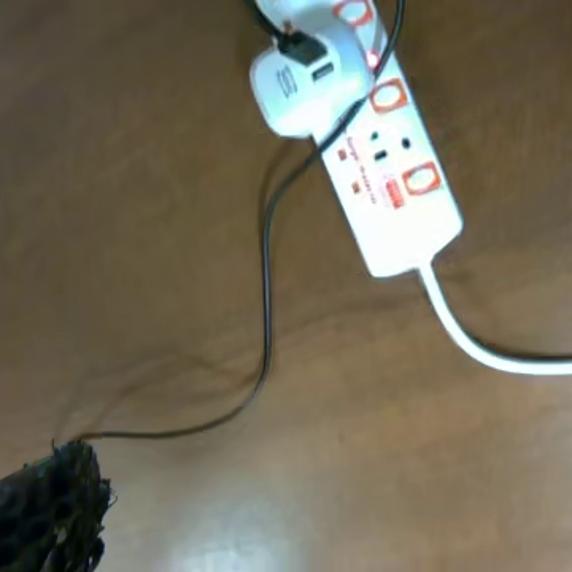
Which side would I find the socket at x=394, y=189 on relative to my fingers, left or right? right
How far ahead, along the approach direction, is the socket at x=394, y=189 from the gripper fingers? 24.5 cm
